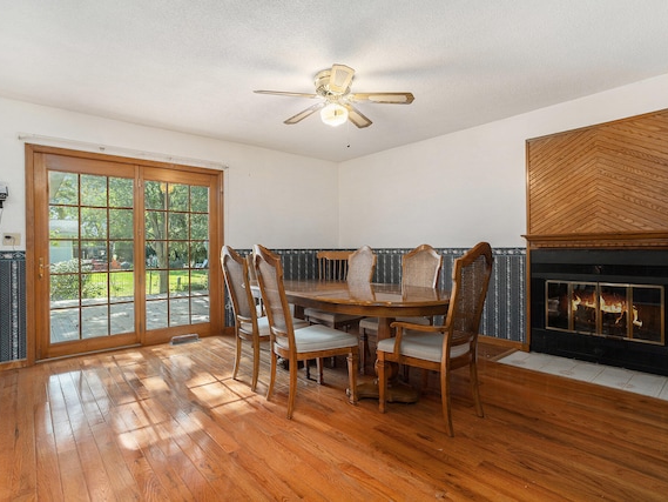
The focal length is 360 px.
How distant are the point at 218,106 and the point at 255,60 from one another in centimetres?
100

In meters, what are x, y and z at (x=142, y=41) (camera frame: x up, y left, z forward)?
(1.36, 1.24, 2.36)

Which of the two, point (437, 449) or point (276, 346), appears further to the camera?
point (276, 346)

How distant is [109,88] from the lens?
3.04 metres

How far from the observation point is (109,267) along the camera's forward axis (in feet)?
12.6

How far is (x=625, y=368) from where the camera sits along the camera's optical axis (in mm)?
3020

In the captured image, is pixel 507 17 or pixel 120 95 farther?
pixel 120 95

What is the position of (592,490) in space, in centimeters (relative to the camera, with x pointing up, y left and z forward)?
(-102, -110, 151)

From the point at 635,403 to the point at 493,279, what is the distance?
5.63 feet

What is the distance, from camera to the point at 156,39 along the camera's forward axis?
234 cm

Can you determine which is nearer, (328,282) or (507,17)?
(507,17)

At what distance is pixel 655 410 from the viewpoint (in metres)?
2.24

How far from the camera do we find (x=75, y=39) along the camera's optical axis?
2.33m

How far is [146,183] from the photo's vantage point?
4.06m

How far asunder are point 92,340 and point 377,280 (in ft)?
11.5

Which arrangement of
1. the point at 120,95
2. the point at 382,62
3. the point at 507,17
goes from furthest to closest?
the point at 120,95, the point at 382,62, the point at 507,17

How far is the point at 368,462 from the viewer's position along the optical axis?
1.72m

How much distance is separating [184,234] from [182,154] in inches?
36.6

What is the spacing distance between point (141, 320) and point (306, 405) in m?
2.54

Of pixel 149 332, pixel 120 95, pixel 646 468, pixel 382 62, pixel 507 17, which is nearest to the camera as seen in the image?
pixel 646 468

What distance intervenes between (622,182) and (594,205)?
267mm

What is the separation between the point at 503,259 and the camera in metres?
3.81

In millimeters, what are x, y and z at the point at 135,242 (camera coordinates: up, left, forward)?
(90, 2164, 3979)
